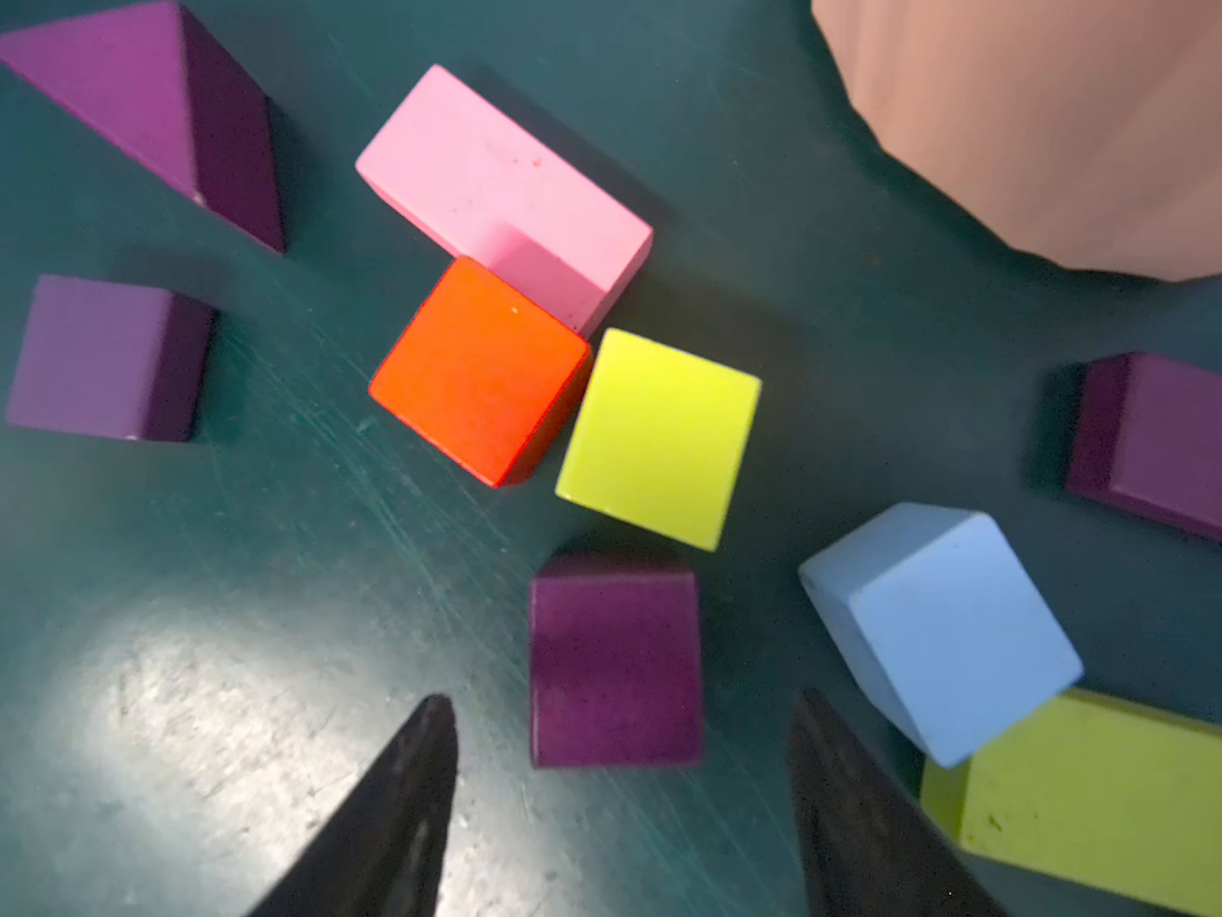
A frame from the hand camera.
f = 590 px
Question: Would the cube at 956,649 appear on the right or left if this photo were shown mirrored? Return JSON.
Answer: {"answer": "left"}

Question: If I poke the cube at 956,649 on its left side, will it slide toward the centre of the photo? Return JSON.
Answer: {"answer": "no"}

